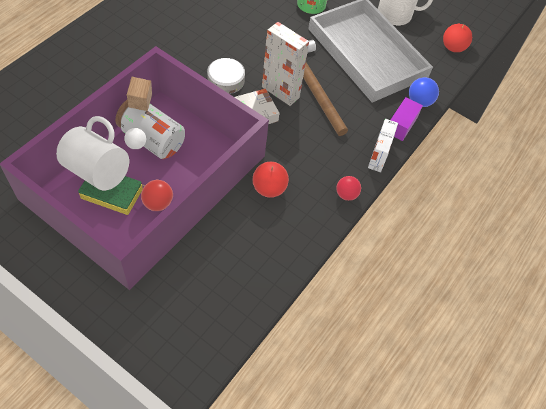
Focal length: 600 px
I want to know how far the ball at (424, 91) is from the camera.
1.33 m
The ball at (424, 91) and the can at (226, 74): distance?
0.44 m
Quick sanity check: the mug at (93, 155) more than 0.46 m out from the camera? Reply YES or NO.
YES
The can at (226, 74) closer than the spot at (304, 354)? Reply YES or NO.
YES
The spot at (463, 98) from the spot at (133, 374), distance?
1.82 m
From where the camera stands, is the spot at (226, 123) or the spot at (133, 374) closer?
the spot at (133, 374)
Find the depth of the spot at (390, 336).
1.91 m
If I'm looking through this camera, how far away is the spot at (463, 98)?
2.37 m
